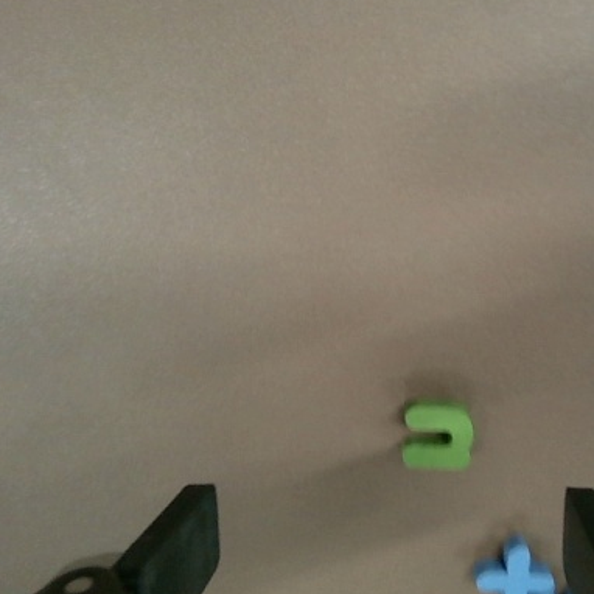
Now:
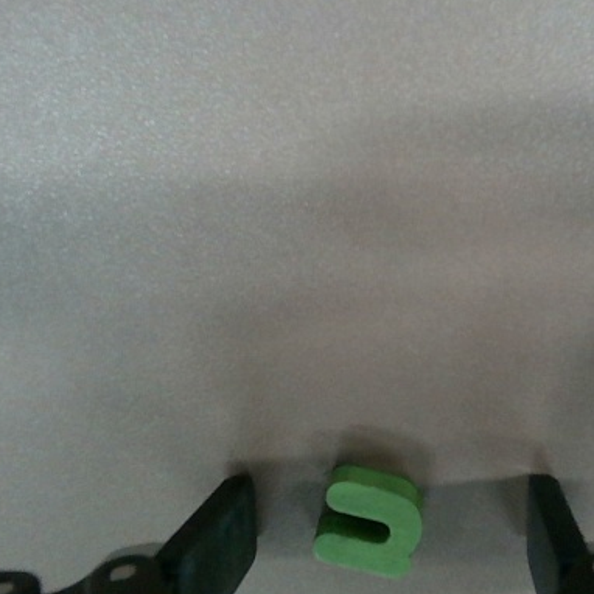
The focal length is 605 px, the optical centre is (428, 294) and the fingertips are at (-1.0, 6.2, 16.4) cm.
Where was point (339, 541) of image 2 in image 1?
[418, 449]
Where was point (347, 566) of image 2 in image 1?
[425, 466]
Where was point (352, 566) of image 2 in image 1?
[429, 466]
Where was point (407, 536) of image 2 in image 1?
[465, 438]
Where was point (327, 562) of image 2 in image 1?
[413, 465]
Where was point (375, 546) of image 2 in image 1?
[443, 448]
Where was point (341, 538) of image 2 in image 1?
[419, 447]
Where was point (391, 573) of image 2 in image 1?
[457, 466]
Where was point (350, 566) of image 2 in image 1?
[428, 466]
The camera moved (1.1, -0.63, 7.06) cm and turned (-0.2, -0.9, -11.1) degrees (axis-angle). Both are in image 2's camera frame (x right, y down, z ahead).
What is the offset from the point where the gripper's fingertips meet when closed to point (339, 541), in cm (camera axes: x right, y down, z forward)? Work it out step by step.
Match in image 1: (418, 449)
Lens distortion: small
Without the rotation = (418, 449) rotated by (0.2, 0.9, 11.1) degrees = (398, 443)
Parallax in y = 443 − 541 = -98 px
Pixels from centre = 443 − 294 = 149 px
Depth = (focal length × move down − pixels from centre × move ahead) ÷ parallax = (605 × (-0.63) − 149 × 7.06) ÷ (-98) = (-381.15 − 1051.94) ÷ (-98) = -1433.09 ÷ (-98) = 14.6 cm
Right of the camera = (x − centre x) × depth ÷ focal length = (339 − 428) × 14.6 ÷ 605 = -2.1 cm
Down from the camera = (y − centre y) × depth ÷ focal length = (541 − 294) × 14.6 ÷ 605 = 6.0 cm
From the fingertips = (right, down, depth) − fingertips = (-2.1, 6.0, 14.6) − (-1.0, 6.2, 16.4) = (-1.1, -0.2, -1.8) cm
Would the fingertips close on that exact spot? yes
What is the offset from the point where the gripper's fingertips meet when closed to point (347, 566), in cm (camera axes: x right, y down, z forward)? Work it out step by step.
Match in image 1: (425, 466)
Lens distortion: small
Without the rotation = (425, 466) rotated by (0.2, 0.9, 11.1) degrees = (402, 461)
Parallax in y = 461 − 566 = -105 px
Pixels from centre = 461 − 294 = 167 px
Depth = (focal length × move down − pixels from centre × move ahead) ÷ parallax = (605 × (-0.63) − 167 × 7.06) ÷ (-105) = (-381.15 − 1179.02) ÷ (-105) = -1560.17 ÷ (-105) = 14.9 cm
Right of the camera = (x − centre x) × depth ÷ focal length = (347 − 428) × 14.9 ÷ 605 = -2.0 cm
Down from the camera = (y − centre y) × depth ÷ focal length = (566 − 294) × 14.9 ÷ 605 = 6.7 cm
From the fingertips = (right, down, depth) − fingertips = (-2.0, 6.7, 14.9) − (-1.0, 6.2, 16.4) = (-1.0, 0.5, -1.5) cm
Would the fingertips close on that exact spot? yes
